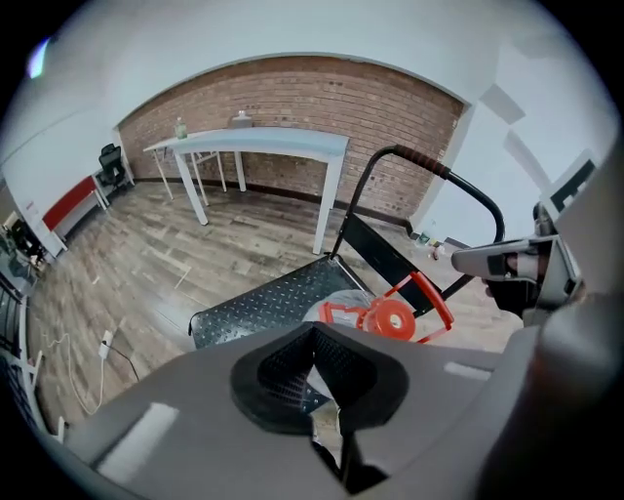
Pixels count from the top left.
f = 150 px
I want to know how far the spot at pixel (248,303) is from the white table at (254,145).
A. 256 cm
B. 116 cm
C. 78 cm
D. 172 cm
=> C.
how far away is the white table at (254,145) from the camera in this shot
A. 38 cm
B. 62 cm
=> B.
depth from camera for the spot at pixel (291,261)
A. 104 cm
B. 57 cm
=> A.
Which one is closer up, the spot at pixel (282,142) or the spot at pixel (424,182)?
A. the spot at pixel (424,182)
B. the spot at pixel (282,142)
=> B.
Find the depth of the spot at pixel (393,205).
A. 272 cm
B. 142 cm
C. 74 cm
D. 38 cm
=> B.
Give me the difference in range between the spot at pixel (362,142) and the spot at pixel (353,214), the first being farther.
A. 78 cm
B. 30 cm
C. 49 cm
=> C.
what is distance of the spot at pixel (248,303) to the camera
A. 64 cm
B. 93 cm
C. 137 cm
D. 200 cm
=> A.
